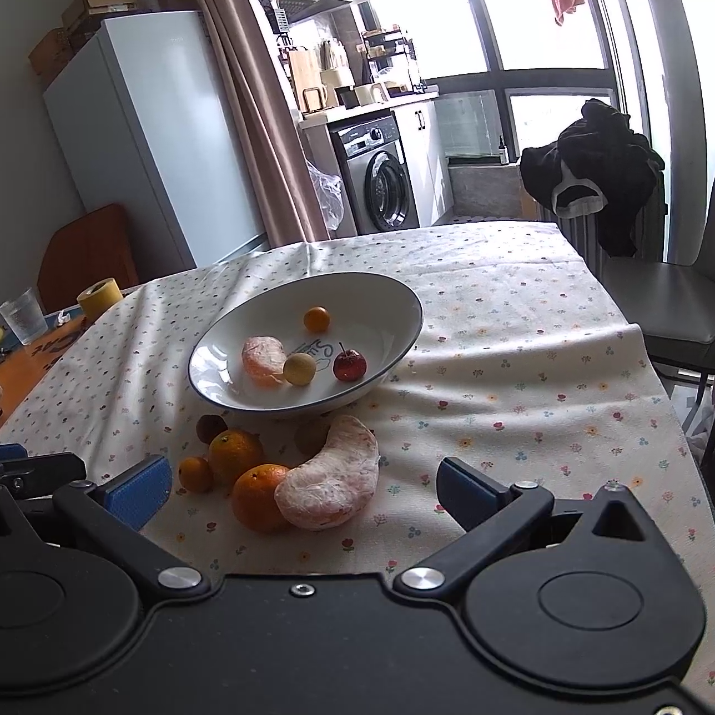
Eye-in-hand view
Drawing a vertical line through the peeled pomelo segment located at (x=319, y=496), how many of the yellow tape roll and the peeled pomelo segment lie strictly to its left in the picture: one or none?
one

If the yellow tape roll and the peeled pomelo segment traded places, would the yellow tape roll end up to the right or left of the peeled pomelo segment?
right

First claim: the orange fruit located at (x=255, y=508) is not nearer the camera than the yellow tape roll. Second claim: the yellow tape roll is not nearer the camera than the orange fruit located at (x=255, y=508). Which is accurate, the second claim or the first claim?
the second claim

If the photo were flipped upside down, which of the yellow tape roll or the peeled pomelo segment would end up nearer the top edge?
the peeled pomelo segment

